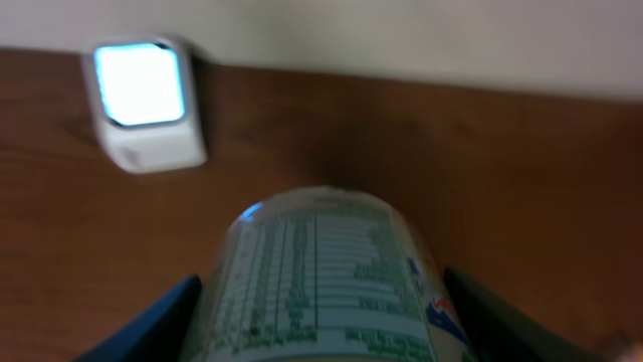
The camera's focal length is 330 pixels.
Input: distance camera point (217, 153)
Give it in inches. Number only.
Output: 15.5
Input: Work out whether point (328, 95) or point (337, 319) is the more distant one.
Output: point (328, 95)
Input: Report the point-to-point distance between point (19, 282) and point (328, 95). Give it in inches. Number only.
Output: 15.6
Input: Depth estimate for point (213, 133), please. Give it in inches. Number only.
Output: 15.8
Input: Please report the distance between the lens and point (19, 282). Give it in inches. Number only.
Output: 12.5
